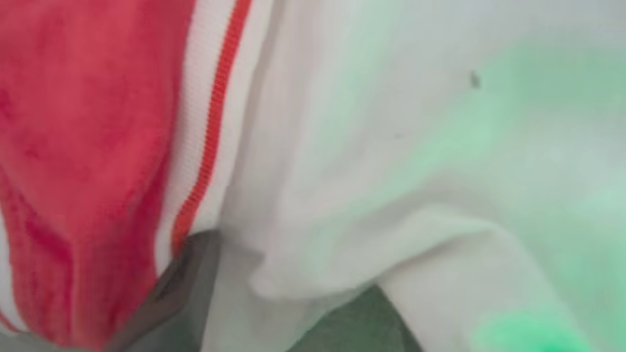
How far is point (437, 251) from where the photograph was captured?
0.084 metres

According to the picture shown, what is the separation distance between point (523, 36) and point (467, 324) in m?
0.051

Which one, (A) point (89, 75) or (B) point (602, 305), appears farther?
(A) point (89, 75)

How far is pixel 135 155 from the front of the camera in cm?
10.1

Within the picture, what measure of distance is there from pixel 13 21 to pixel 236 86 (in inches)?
2.79

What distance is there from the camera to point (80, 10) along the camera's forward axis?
0.348ft

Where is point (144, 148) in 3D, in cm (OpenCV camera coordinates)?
(-3.8, -0.6, 10.1)

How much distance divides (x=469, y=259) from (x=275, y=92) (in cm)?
5.0

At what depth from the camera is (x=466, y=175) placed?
0.279 feet

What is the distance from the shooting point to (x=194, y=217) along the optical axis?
0.100 m

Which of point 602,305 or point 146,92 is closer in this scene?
point 602,305

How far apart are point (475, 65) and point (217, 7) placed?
0.173 feet

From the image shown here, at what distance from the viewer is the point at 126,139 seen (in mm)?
102

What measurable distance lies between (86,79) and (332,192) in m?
0.066

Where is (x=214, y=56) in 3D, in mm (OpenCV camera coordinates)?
(-21, -26, 94)

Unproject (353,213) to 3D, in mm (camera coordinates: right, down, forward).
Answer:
(8, 7, 87)

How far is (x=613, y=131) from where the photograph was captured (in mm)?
77

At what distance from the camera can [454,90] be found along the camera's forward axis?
8.3 centimetres

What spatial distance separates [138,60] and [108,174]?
0.089ft

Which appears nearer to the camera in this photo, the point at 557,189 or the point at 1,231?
the point at 557,189

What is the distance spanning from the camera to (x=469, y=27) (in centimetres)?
8.1
